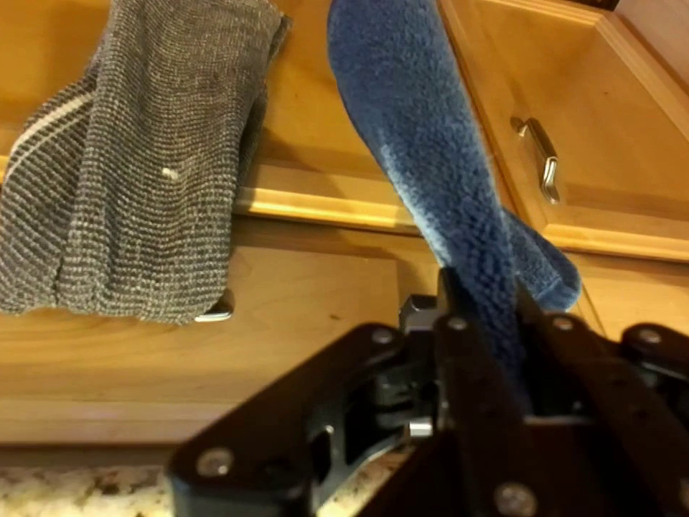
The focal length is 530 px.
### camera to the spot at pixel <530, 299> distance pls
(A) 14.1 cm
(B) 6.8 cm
(A) 14.1 cm

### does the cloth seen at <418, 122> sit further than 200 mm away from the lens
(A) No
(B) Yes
(A) No

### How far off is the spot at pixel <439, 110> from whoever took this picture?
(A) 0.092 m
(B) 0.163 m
(B) 0.163 m

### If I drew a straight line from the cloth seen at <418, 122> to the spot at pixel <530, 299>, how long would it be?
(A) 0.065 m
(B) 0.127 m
(A) 0.065 m

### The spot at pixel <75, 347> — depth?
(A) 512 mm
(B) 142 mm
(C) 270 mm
(C) 270 mm

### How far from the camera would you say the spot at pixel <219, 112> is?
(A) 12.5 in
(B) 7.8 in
(A) 12.5 in

